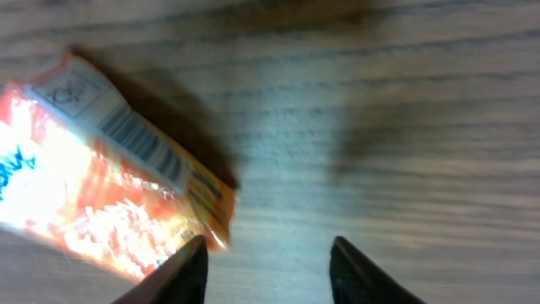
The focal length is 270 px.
[request] Tell me whether the hand should shift up or down, as the wrist camera sees it, to point at the snack packet at column 110, row 193.
[reply] up
[request] Side offset from my fingertips to the snack packet at column 110, row 193 in centimetres? Just the number. Positive means right.
[reply] -4.7
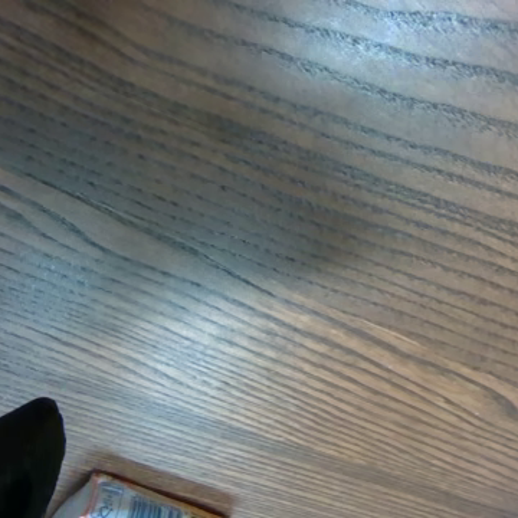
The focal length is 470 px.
[request] Tell me whether the hand should shift up or down, as the wrist camera sees it, to point at the crinkled packet at column 100, row 494.
[reply] down
[request] Side offset from my fingertips to the crinkled packet at column 100, row 494 in centimetres? Just the number. Positive means right.
[reply] -8.7
